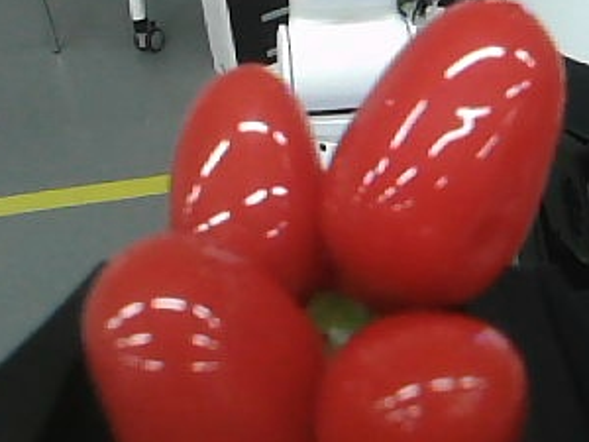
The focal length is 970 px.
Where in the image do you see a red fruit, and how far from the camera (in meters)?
(417, 429), 0.079 meters

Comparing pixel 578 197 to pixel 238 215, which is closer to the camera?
pixel 238 215

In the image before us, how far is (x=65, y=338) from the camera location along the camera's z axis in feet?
0.328

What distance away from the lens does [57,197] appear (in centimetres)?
205.9

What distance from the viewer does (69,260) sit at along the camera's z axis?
6.236 feet

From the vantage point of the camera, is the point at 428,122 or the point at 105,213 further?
the point at 105,213

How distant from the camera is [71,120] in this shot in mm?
2284

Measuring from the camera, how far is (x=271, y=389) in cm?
8.2

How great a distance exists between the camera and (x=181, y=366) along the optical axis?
0.080 meters

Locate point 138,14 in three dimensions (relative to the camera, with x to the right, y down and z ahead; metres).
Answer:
(-0.401, -0.526, 2.447)

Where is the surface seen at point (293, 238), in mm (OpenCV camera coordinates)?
(0, 2, 96)

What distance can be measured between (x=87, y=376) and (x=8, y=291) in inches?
72.10

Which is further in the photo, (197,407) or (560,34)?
(560,34)

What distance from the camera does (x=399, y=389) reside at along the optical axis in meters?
0.079

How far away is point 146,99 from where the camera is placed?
2325 mm

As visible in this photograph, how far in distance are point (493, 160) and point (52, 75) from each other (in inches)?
97.83

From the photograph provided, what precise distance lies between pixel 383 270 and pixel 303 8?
1.761 ft
